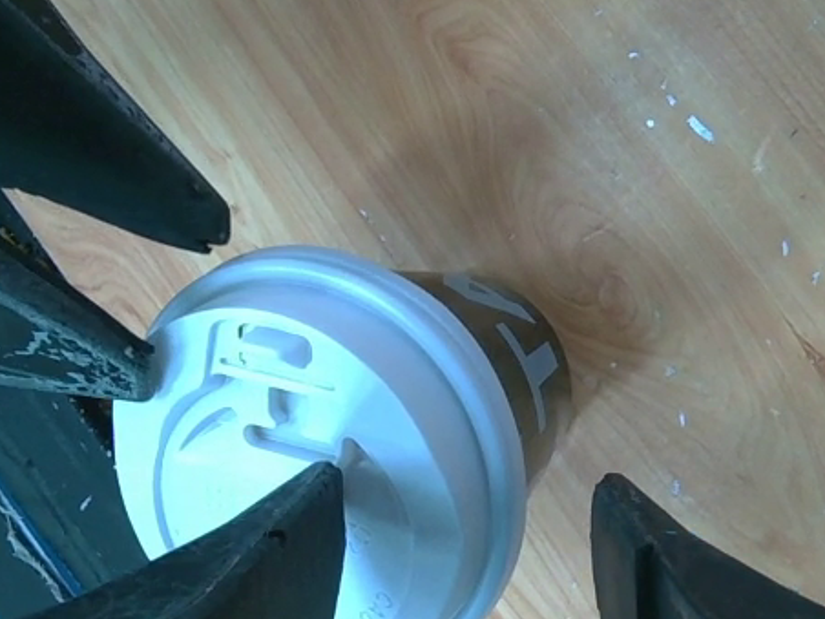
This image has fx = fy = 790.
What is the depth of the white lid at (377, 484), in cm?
14.4
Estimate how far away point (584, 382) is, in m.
0.233
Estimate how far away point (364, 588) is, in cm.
14.7
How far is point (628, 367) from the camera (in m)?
0.227
